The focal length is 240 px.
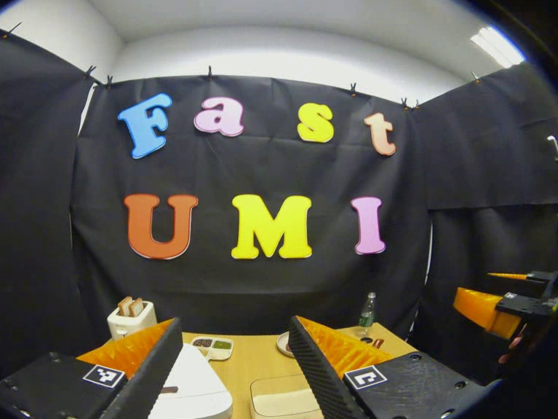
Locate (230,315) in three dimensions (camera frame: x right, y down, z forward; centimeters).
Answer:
(-18.4, 48.3, 83.0)

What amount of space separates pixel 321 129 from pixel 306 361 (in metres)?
1.047

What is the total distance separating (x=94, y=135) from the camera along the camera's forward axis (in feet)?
2.428

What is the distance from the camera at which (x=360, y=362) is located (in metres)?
0.080

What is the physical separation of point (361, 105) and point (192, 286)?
1261 mm

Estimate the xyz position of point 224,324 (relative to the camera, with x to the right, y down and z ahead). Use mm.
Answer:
(-207, 532, 818)

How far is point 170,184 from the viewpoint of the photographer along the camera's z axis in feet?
2.788

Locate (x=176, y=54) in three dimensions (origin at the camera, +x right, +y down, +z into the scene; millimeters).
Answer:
(-539, -1047, 963)

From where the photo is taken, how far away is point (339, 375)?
0.072 m

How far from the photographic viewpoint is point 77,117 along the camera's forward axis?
0.648 metres

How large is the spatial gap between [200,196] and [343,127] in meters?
0.744

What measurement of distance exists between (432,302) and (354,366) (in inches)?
42.43

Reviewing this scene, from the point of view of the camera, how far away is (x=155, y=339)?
9.7cm

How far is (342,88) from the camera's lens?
3.418ft

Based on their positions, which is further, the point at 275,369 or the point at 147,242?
the point at 147,242

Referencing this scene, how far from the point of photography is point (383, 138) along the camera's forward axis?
40.25 inches

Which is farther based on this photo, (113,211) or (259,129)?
(259,129)

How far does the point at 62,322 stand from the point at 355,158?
4.914 ft

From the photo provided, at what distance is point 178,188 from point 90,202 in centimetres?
39.9

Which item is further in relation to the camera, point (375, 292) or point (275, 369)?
point (375, 292)

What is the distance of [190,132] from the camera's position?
2.909ft
